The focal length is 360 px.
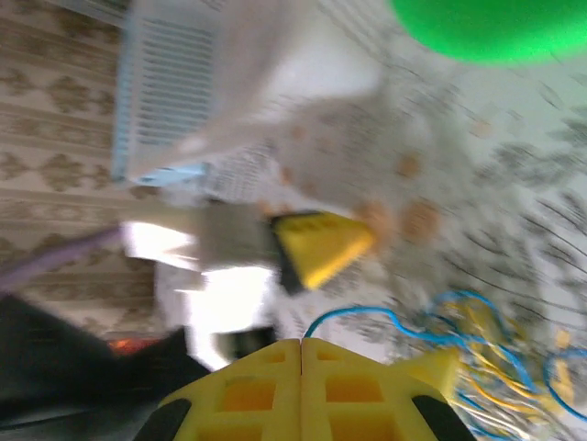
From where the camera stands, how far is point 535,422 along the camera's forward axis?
16.8cm

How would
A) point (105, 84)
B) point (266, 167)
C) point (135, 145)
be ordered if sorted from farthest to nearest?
point (105, 84) → point (135, 145) → point (266, 167)

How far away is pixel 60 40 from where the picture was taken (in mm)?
632

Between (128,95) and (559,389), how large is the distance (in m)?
0.481

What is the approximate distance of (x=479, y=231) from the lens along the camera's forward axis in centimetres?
19.5

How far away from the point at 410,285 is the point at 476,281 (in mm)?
43

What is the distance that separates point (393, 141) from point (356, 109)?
47 millimetres

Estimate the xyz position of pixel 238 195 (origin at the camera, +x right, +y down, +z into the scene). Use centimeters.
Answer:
(-6.8, -2.9, 42.1)

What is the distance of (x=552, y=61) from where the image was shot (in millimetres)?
171

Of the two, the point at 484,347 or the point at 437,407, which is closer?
the point at 437,407

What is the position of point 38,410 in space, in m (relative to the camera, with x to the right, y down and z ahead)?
(-0.094, 0.069, 0.129)

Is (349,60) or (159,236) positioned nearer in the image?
(159,236)

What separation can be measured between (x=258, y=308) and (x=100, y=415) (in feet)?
0.266

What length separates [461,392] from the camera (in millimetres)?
197

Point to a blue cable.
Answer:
(391, 319)

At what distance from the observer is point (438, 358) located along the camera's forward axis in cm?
15.7

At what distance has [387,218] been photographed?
24.5cm

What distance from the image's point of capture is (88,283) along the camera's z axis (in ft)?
2.138
